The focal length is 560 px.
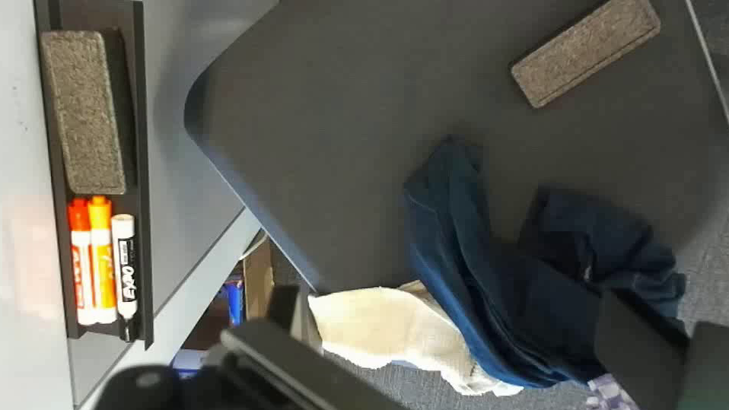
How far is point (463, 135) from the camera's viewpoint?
0.579 m

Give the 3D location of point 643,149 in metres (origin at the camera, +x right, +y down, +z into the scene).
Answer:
(0.267, -0.053, 0.549)

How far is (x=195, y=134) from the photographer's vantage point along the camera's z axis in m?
0.625

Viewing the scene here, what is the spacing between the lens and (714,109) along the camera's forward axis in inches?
20.42

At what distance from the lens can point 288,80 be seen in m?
0.588

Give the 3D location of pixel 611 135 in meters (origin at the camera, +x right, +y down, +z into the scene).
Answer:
(0.237, -0.067, 0.548)

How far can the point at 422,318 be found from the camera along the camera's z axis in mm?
646

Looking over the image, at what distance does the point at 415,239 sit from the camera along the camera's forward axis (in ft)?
2.053

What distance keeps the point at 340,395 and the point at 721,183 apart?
1.887 ft

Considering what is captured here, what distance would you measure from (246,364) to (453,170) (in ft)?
1.613

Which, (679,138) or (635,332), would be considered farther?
(679,138)

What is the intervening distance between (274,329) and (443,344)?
0.558m

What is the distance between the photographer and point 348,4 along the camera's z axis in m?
0.554

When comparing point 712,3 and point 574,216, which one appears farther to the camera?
point 712,3

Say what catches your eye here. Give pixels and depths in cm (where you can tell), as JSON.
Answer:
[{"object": "cream cloth", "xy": [389, 328], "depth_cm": 65.3}, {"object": "dark chair seat", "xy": [350, 104], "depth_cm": 58.8}, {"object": "navy cloth", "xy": [503, 293]}, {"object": "eraser", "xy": [89, 111]}]

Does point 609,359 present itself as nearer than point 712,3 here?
Yes

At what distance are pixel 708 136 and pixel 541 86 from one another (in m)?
0.160

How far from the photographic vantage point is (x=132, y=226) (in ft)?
1.599
